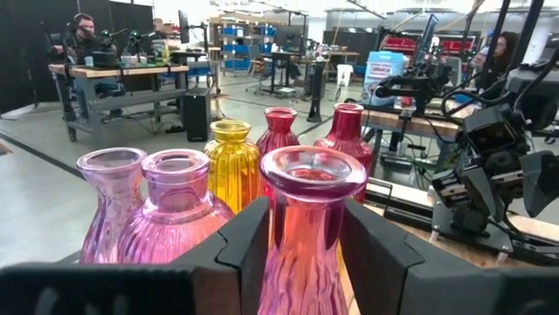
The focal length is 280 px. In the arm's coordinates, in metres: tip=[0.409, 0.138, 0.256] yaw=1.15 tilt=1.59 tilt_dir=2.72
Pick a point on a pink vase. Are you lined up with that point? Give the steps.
Pink vase: pixel (307, 236)
Where the gripper would land if lowered vertically: (307, 209)
Offset right in the image ≈ -0.001 m
Offset up in the image ≈ -0.016 m
Image right, in the arm's axes = (cos(yaw), sin(yaw)) = (cos(1.15), sin(1.15)) = (0.408, 0.913)
Image up, in the arm's axes = (-sin(yaw), cos(yaw)) = (-0.913, 0.408)
Move = offset right × image right + offset up × image up = -0.001 × (0.408, 0.913) + (-0.016) × (-0.913, 0.408) = (0.014, -0.007) m
New position = tip + move = (0.409, 0.138) + (0.014, -0.007) = (0.423, 0.131) m
Distance to move = √(0.014² + (-0.007)²) = 0.016 m
Lined up (within 0.02 m)? 0.016 < 0.02, so yes
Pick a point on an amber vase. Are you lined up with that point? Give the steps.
Amber vase: pixel (232, 162)
Where the gripper would land if lowered vertically: (307, 209)
Offset right in the image ≈ -0.051 m
Offset up in the image ≈ 0.132 m
Image right, in the arm's axes = (cos(yaw), sin(yaw)) = (cos(1.15), sin(1.15)) = (0.408, 0.913)
Image up, in the arm's axes = (-sin(yaw), cos(yaw)) = (-0.913, 0.408)
Move = offset right × image right + offset up × image up = -0.051 × (0.408, 0.913) + 0.132 × (-0.913, 0.408) = (-0.141, 0.007) m
New position = tip + move = (0.409, 0.138) + (-0.141, 0.007) = (0.268, 0.145) m
Distance to move = √((-0.141)² + 0.007²) = 0.141 m
Lined up (within 0.02 m)? 0.141 ≥ 0.02, so no
